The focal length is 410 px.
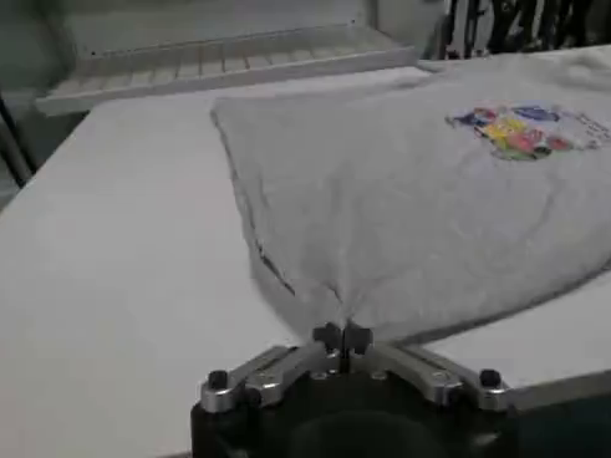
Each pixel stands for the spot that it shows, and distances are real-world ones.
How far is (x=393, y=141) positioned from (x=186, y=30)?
1033 mm

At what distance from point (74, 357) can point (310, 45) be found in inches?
43.20

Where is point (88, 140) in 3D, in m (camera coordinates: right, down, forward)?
(-0.285, -0.117, 0.547)

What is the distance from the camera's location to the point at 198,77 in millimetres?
990

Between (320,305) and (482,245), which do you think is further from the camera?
(482,245)

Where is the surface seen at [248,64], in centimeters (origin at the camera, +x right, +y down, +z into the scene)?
(-14.6, -42.1, 105.8)

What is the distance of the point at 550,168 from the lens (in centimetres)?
38.6

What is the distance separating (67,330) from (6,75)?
862 millimetres

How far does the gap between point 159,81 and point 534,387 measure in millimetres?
1017

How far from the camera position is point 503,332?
0.240m

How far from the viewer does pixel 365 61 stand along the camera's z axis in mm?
1029

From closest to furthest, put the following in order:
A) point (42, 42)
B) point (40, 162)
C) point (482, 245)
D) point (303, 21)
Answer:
point (482, 245) → point (40, 162) → point (42, 42) → point (303, 21)

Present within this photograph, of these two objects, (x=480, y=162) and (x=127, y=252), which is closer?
(x=127, y=252)

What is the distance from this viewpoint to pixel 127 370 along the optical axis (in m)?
0.242

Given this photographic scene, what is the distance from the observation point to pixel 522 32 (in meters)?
1.202

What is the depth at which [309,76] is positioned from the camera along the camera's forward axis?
3.353 ft

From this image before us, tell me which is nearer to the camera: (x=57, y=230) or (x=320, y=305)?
(x=320, y=305)

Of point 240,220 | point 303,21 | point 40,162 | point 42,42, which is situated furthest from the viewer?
point 303,21

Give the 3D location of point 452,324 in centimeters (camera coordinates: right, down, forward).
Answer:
(8.8, 5.7, 24.2)

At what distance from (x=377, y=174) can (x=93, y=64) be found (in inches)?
43.29

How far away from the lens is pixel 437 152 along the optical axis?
0.432 meters

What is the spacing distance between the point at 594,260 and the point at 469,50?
3.521 feet

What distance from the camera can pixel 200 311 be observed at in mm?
275
